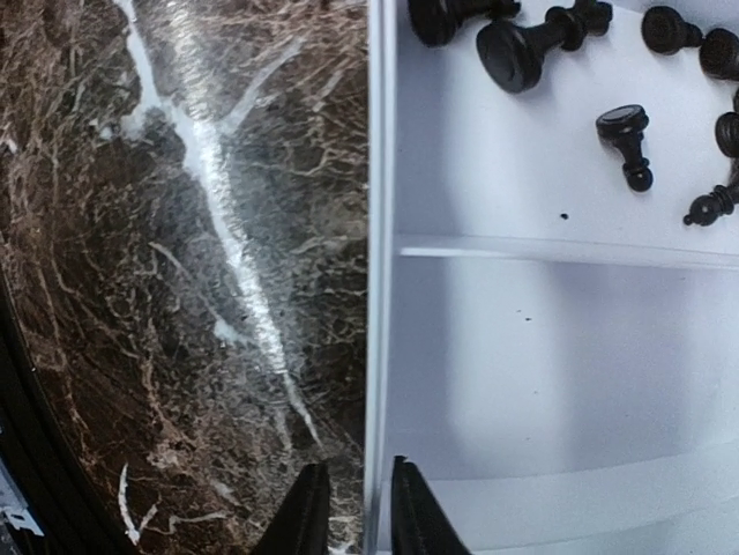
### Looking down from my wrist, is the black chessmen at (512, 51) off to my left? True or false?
false

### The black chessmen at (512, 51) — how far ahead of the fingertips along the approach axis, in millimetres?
37

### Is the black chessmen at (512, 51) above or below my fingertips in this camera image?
above

